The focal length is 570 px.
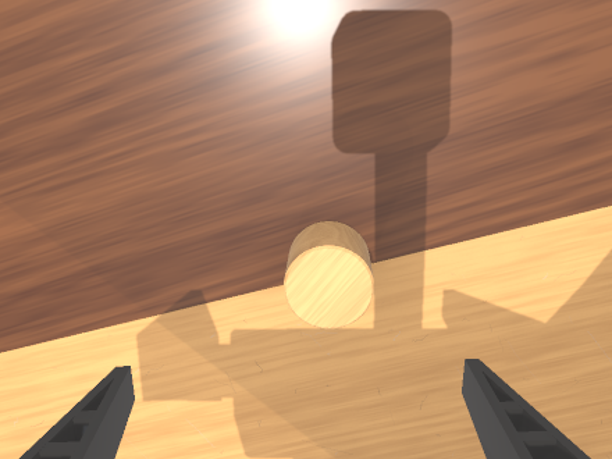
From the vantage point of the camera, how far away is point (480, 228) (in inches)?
9.25

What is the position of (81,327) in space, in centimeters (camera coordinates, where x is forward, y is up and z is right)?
(25.8, -4.4, -10.1)

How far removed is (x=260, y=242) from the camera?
241mm

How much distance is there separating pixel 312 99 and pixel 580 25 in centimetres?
10.4

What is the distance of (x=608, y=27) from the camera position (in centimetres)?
20.7

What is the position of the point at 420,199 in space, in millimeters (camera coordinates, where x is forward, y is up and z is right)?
(232, 12, 47)

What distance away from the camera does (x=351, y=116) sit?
0.728 feet

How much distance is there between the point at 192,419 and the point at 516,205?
0.575ft

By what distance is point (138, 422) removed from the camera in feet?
0.90

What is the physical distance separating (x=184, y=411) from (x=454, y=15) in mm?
209

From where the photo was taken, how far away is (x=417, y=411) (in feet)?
0.87

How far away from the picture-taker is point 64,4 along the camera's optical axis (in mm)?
212

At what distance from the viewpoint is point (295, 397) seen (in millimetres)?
265
